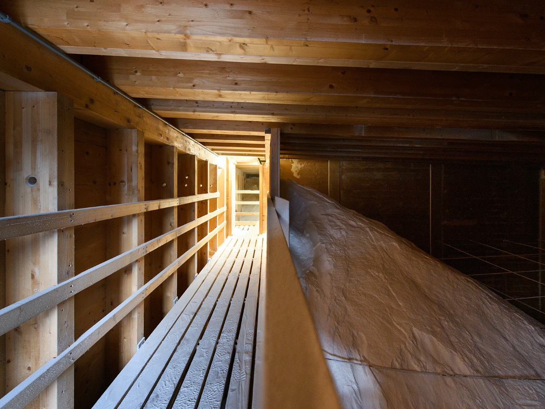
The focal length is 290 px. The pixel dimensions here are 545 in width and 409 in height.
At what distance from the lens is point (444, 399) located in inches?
54.1

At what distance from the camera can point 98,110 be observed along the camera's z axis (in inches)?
80.4

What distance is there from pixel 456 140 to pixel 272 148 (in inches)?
121

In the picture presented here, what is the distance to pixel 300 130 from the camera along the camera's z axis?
3.68m

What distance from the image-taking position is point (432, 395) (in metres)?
1.38

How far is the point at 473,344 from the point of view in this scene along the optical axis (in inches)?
64.3

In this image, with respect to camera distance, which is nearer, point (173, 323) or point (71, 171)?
point (71, 171)

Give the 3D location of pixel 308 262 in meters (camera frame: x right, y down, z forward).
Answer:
(0.28, 0.45, 2.19)

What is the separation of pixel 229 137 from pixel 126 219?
2113mm

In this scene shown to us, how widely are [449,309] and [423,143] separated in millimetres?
3594

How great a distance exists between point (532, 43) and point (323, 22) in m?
1.17

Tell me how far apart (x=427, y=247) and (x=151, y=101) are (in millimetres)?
7568

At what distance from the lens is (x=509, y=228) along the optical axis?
25.9ft

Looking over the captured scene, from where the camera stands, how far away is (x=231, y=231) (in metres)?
7.02

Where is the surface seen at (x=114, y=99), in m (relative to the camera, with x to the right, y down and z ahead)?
(-1.19, -0.80, 2.25)

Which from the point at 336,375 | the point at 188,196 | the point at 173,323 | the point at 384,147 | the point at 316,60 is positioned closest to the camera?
the point at 336,375

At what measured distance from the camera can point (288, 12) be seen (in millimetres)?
1476

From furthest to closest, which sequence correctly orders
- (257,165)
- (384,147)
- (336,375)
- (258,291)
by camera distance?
(257,165) > (384,147) > (258,291) > (336,375)

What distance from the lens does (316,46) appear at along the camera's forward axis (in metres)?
1.56

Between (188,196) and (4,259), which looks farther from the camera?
(188,196)

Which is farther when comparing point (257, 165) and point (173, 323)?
point (257, 165)

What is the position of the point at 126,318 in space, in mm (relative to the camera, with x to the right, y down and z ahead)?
(-1255, 988, 2557)

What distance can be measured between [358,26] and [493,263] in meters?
6.50
